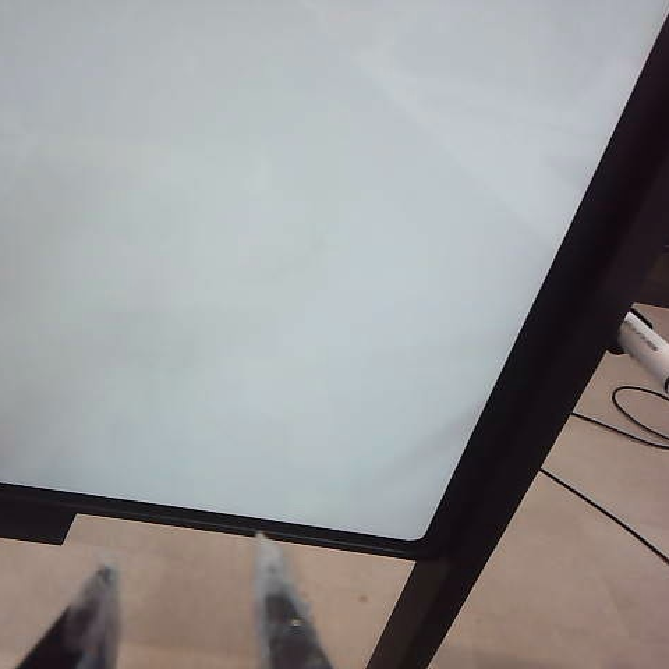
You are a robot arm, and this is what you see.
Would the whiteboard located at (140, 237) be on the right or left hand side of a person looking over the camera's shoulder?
Left
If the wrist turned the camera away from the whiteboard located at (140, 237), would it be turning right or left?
Right
